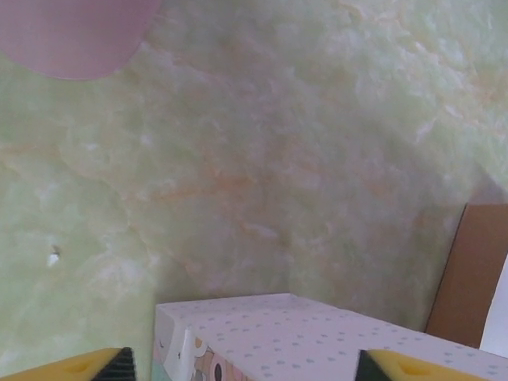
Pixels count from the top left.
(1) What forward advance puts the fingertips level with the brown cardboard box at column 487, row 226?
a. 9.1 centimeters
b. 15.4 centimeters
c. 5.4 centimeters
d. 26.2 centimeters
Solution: d
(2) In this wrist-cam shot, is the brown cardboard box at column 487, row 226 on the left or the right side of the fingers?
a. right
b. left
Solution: a
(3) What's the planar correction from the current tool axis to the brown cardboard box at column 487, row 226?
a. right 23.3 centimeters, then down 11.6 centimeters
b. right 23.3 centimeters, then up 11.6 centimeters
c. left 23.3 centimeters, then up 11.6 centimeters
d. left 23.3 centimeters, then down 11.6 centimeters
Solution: a
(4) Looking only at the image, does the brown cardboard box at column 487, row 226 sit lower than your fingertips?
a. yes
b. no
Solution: b
